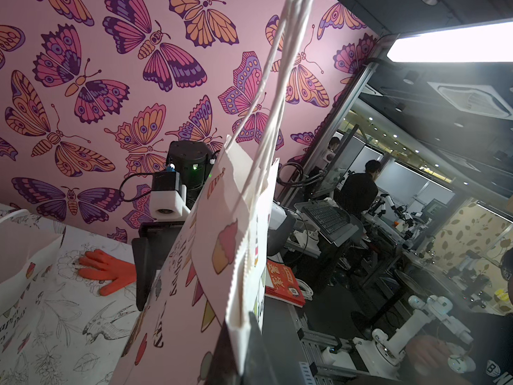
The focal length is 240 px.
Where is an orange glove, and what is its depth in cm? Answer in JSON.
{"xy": [104, 267], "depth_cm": 68.5}
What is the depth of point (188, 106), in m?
0.690
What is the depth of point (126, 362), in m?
0.147
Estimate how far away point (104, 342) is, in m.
0.547
